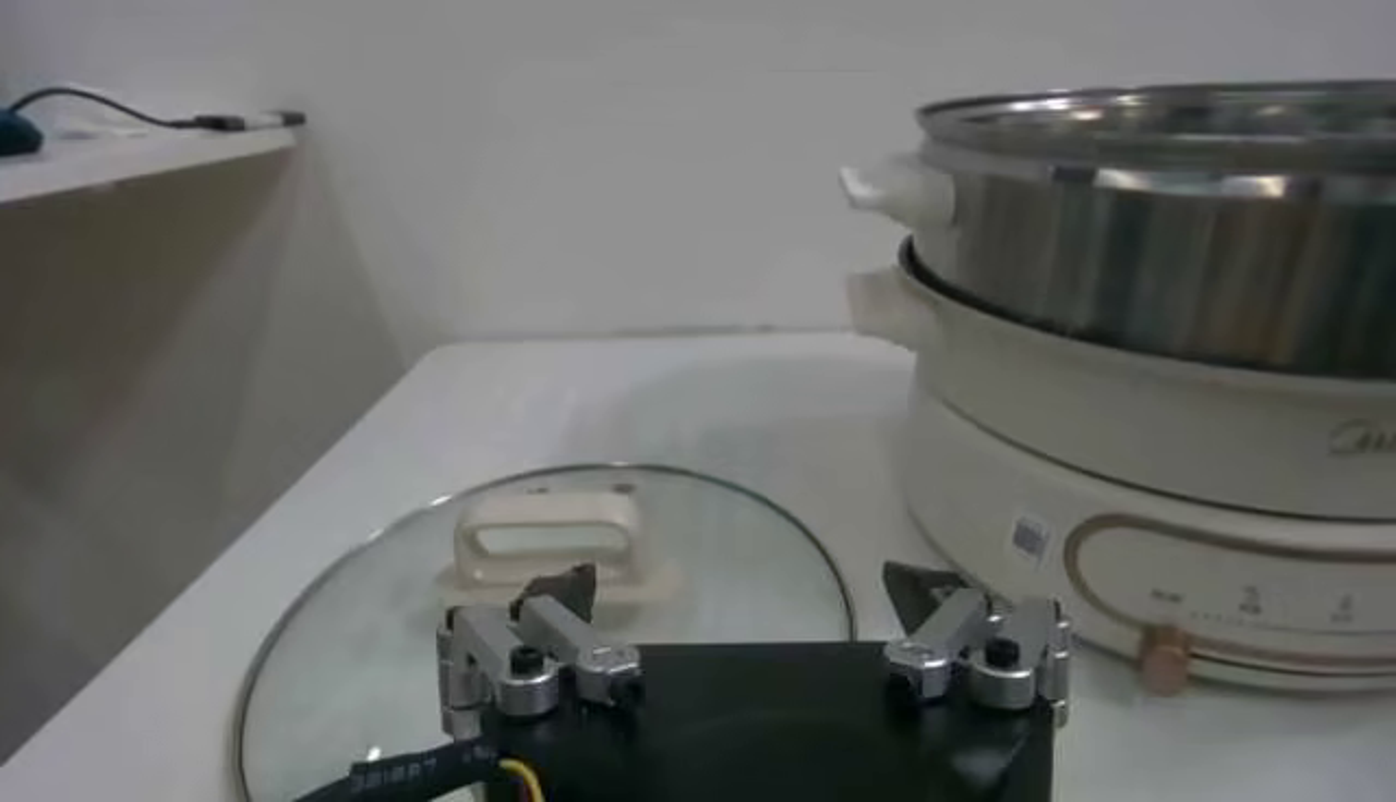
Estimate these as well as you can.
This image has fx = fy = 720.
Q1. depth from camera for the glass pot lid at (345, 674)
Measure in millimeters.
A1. Approximately 330 mm.

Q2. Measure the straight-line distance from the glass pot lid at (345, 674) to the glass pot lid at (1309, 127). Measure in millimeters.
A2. Approximately 582 mm.

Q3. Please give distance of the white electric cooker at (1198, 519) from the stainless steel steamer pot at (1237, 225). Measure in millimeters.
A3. Approximately 112 mm.

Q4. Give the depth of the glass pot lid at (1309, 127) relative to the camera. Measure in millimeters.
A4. Approximately 397 mm.

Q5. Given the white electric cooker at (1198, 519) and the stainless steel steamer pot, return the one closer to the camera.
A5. The stainless steel steamer pot.

